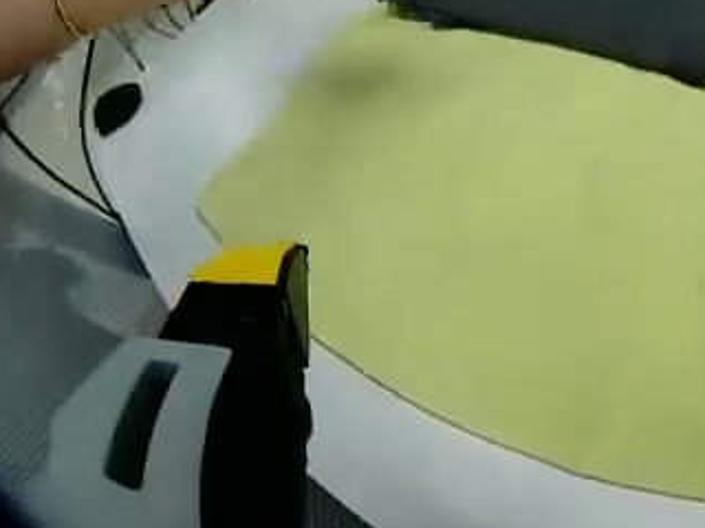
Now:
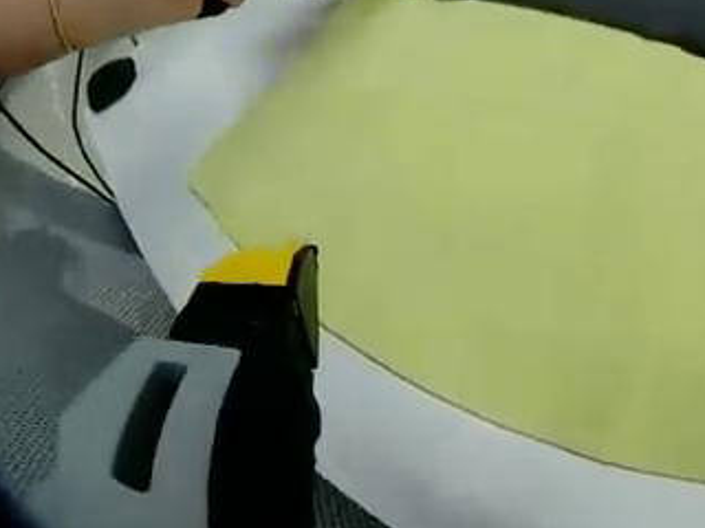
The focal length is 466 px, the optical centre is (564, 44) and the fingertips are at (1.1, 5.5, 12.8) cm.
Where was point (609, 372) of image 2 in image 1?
[594, 390]
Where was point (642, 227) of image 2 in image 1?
[628, 251]
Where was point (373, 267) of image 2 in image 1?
[374, 288]
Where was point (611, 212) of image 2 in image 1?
[599, 237]
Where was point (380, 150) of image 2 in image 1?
[381, 176]
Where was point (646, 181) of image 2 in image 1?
[633, 207]
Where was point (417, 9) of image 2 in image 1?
[415, 40]
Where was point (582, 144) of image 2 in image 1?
[572, 171]
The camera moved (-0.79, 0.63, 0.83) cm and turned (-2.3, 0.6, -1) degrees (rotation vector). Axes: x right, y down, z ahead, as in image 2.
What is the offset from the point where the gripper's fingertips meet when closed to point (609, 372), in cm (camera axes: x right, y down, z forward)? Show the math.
Same point in image 1: (594, 390)
Lens distortion: too large to triangulate
Depth ≈ 13.6 cm
Right of the camera ≈ 1.6 cm
Down from the camera ≈ 11.7 cm
Offset = (right, down, depth) - fingertips = (1.6, 11.7, 13.6) - (1.1, 5.5, 12.8) = (0.5, 6.2, 0.8) cm
Between the fingers? no
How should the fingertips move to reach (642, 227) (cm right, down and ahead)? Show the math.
Same point in image 1: (628, 251)
Lens distortion: noticeable, but triangulation still works here
Without the rotation = (628, 251) rotated by (2.3, -0.6, 1) degrees = (619, 230)
Shift in x = 619 - 642 = -23 px
Pixels from centre = 619 - 564 = 55 px
Depth = (focal length * move right - pixels from centre * move ahead) / shift = (466 * (-0.79) - 55 * 0.83) / (-23) = (-368.14 - 45.65) / (-23) = -413.79 / (-23) = 18.0 cm
Right of the camera ≈ 3.2 cm
Down from the camera ≈ 7.6 cm
Offset = (right, down, depth) - fingertips = (3.2, 7.6, 18.0) - (1.1, 5.5, 12.8) = (2.1, 2.1, 5.2) cm
Between the fingers? no
